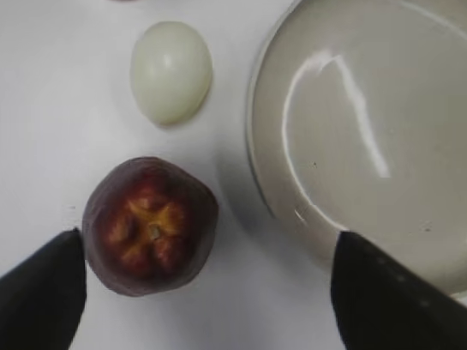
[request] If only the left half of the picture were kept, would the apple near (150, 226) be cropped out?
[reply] No.
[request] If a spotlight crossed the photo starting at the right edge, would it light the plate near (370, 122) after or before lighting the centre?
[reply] Before.
